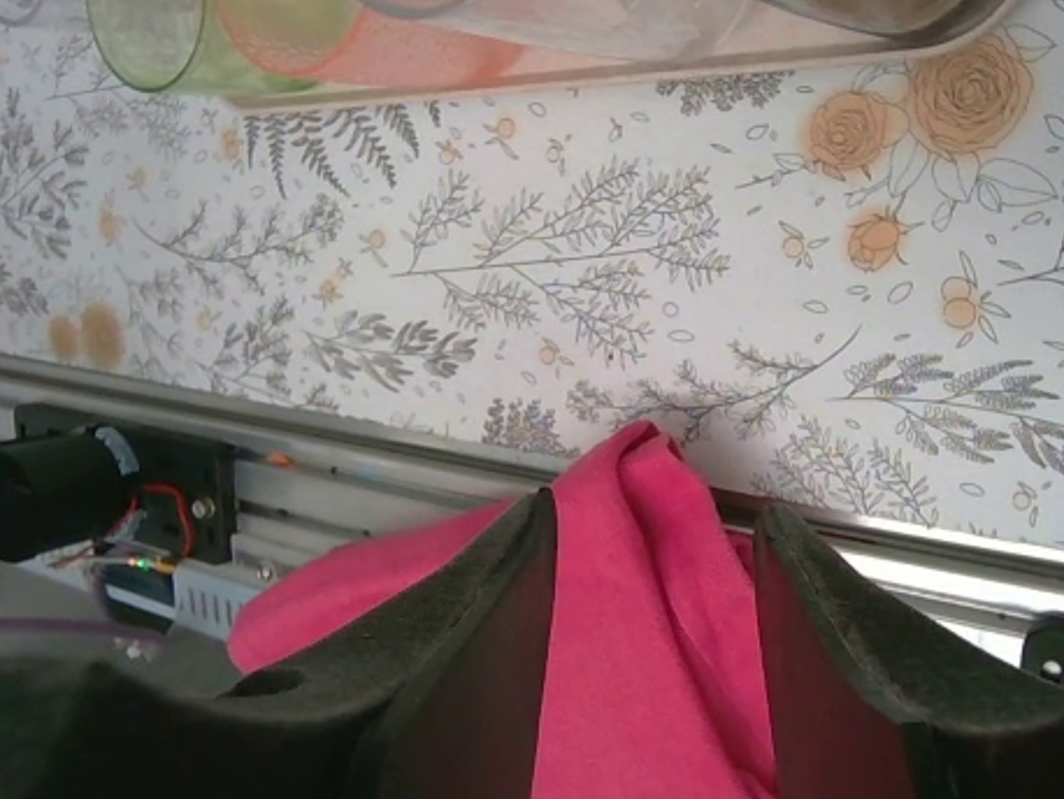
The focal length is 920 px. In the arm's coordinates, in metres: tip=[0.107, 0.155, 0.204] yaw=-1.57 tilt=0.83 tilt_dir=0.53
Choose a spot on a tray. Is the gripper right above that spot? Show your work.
Tray: at (770, 40)
Spot straight below the gripper: (931, 371)
Error right in the image ≈ -0.061 m
Error up in the image ≈ 0.114 m
Image right, in the arm's axes = (cos(yaw), sin(yaw)) = (cos(-1.57), sin(-1.57)) = (0.001, -1.000)
Image up, in the arm's axes = (-sin(yaw), cos(yaw)) = (1.000, 0.001)
Move = error right * image right + error up * image up = -0.061 * (0.001, -1.000) + 0.114 * (1.000, 0.001) = (0.114, 0.061) m
New position = tip + move = (0.107, 0.155) + (0.114, 0.061) = (0.221, 0.216) m
Length of the move = sqrt(0.114^2 + 0.061^2) = 0.129 m
Lined up (within 0.02 m)? 0.129 >= 0.02, so no
